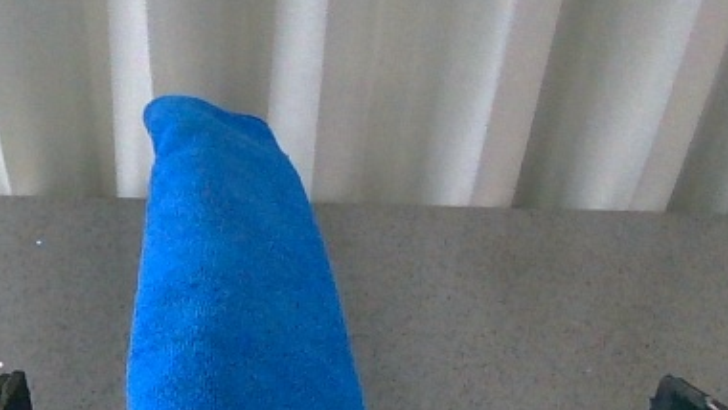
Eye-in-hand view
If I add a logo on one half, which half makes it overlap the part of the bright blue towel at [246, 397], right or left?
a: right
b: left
b: left
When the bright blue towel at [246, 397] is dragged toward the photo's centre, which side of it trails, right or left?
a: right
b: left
b: left
